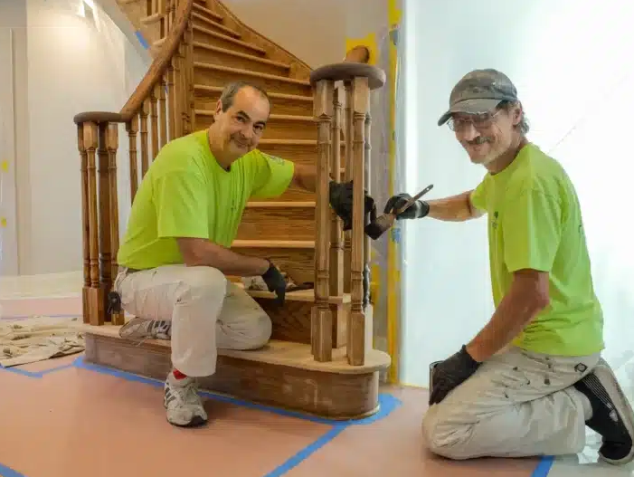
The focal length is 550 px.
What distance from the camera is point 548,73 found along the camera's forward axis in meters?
1.69

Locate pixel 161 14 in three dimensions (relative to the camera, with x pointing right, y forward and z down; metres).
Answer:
(-1.09, 3.84, -1.57)

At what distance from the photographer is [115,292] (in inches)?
79.1

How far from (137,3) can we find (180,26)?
5.38ft

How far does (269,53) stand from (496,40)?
7.30 feet

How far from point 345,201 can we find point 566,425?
2.83ft

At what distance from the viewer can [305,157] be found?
2.76 m

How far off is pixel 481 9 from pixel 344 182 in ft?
2.44

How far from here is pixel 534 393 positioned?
145 cm

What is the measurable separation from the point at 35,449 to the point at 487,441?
1.20 m

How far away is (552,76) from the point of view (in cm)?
169

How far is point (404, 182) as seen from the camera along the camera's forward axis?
201 cm

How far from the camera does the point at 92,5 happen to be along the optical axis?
4.56 m

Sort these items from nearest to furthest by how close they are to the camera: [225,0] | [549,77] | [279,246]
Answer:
[549,77], [279,246], [225,0]

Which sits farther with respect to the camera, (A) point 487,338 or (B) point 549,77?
(B) point 549,77

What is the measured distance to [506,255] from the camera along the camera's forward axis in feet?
4.49

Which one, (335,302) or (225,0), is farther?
(225,0)

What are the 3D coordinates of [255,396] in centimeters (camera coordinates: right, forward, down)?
(-21, 185, 54)

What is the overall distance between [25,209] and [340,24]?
10.8 ft

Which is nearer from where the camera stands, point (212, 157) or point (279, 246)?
point (212, 157)

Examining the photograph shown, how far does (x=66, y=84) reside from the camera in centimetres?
495

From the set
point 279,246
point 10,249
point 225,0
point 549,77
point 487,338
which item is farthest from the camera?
point 10,249

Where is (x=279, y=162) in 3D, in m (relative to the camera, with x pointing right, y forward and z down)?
(-0.14, 2.04, -0.28)
